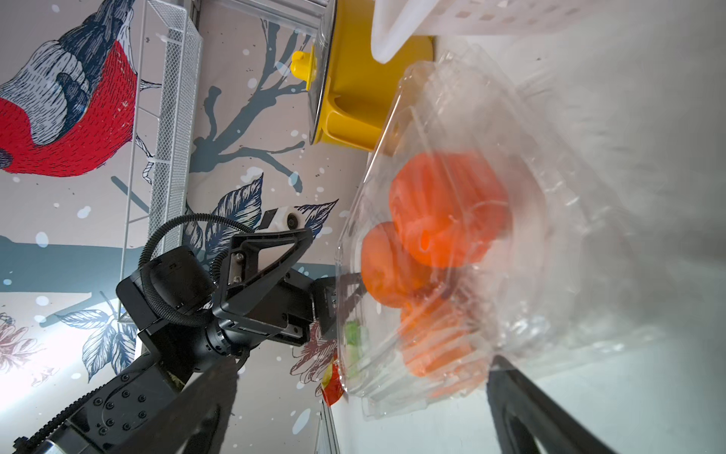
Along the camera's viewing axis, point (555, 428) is 6.4 centimeters out.
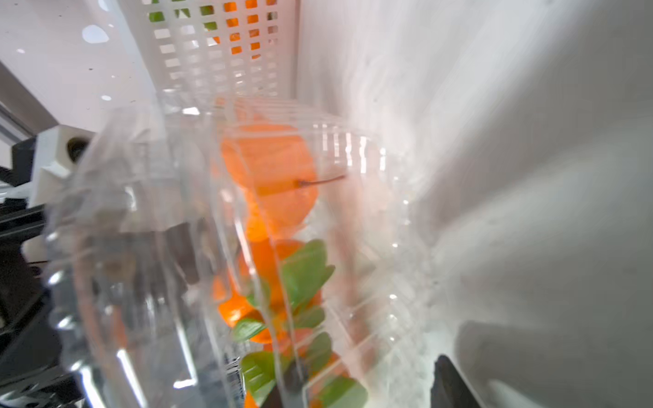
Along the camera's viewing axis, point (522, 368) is 6.9 centimeters out.
